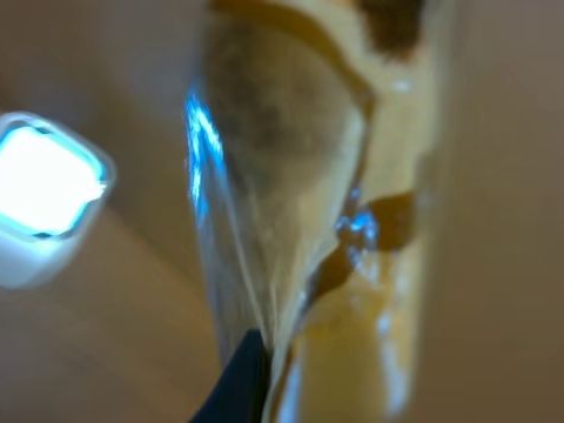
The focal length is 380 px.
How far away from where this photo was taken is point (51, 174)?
0.324 m

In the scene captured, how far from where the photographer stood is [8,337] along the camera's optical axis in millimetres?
313

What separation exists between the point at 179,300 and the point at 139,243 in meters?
0.086

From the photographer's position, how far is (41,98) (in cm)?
41.0

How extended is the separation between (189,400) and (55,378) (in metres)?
0.151

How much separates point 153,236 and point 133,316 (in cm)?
10.5

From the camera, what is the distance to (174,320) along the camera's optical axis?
1.492ft

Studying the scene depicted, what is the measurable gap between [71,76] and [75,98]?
2.3 cm

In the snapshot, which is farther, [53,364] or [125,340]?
[125,340]

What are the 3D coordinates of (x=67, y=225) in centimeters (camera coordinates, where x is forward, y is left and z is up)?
(32.5, 18.6, -1.2)

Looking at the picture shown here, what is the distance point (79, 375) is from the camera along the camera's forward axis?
0.345 meters

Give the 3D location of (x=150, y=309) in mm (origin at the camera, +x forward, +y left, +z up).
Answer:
(435, 151, -113)

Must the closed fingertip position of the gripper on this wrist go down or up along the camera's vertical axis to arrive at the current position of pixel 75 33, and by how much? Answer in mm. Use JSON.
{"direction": "up", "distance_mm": 209}

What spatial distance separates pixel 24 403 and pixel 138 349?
11.4 centimetres

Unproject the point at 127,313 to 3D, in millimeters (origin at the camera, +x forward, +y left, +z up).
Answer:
(410, 169, -111)

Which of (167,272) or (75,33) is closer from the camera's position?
(75,33)

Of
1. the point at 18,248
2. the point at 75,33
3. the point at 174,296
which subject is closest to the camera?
the point at 18,248

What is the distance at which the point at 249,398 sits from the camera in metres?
0.061

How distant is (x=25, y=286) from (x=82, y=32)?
0.812 ft

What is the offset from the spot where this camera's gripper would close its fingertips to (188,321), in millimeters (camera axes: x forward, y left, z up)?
(377, 114, -102)

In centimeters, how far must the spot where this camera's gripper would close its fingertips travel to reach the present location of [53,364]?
32.7

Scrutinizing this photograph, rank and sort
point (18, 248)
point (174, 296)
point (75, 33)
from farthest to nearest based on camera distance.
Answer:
point (174, 296), point (75, 33), point (18, 248)

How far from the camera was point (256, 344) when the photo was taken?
82 mm

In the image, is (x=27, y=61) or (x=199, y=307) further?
(x=199, y=307)

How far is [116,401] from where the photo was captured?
1.190ft

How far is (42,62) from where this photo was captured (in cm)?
38.7
